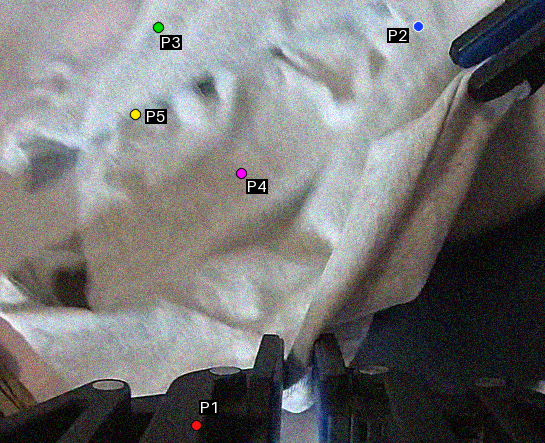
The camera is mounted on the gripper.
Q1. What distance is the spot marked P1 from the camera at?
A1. 8.2 centimeters.

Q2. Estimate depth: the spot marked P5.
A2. 32.2 centimeters.

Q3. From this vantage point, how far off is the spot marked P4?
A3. 29.7 centimeters.

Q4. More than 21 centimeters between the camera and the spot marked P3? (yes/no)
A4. Yes.

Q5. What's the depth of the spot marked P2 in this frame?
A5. 29.1 centimeters.

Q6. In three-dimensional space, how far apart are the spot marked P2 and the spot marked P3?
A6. 16.0 centimeters.

